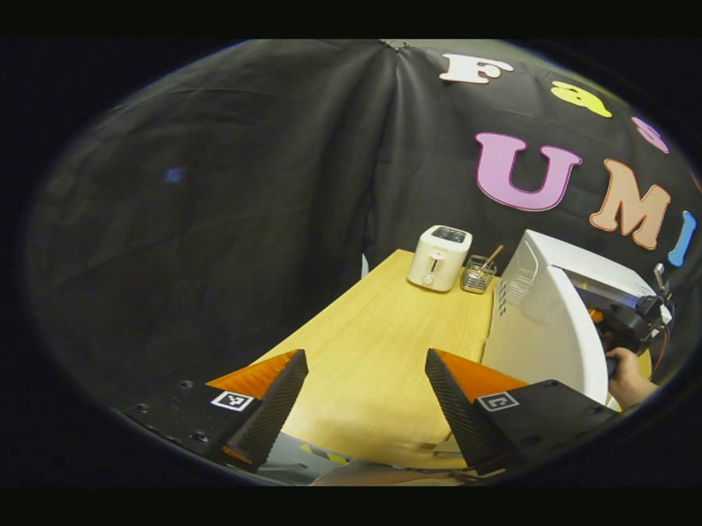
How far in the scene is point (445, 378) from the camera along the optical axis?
0.098 meters

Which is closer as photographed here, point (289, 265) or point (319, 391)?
point (319, 391)

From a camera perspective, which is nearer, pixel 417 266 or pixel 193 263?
pixel 193 263

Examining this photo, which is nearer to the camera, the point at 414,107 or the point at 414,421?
the point at 414,421

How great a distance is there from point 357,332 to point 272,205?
0.356 metres

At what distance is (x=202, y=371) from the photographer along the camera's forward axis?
457mm

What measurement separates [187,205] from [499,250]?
795 millimetres

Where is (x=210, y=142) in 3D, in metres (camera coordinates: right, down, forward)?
(-0.264, -0.251, 0.320)

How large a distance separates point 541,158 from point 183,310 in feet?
3.297

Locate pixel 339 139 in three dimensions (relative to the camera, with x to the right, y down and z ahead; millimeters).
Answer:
(-37, -378, 551)

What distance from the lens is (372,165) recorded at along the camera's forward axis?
0.694 m

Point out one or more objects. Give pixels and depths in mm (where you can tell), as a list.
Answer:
- small wire basket [477,277]
- white toaster [439,257]: 524 mm
- microwave oven [559,293]: 200 mm

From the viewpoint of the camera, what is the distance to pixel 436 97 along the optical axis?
21.16 inches

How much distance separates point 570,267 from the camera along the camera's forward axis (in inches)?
10.01

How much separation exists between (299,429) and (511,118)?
93.8 cm

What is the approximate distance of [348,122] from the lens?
1.774 feet

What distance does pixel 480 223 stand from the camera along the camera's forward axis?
0.650m

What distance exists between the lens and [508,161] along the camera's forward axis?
0.508 meters
